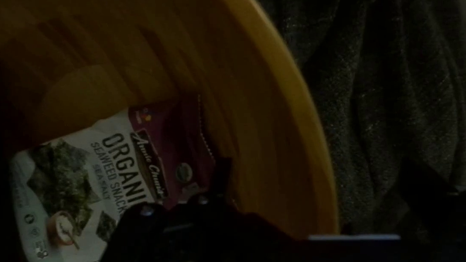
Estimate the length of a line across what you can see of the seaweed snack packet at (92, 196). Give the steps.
True span ≈ 12.5 cm
Edge pixels: (18, 226), (209, 149)
Span in the image = √((209 − 18)² + (226 − 149)²) = 206 px
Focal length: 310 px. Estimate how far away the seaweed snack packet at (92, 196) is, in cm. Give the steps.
Distance = focal length × true span / span in the image = 310 × 12.5 / 206 = 18.8 cm
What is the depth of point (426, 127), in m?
0.30
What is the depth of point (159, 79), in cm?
20.5
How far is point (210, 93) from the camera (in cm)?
19.7
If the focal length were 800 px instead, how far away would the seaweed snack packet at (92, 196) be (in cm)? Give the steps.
Distance = focal length × true span / span in the image = 800 × 12.5 / 206 = 48.5 cm
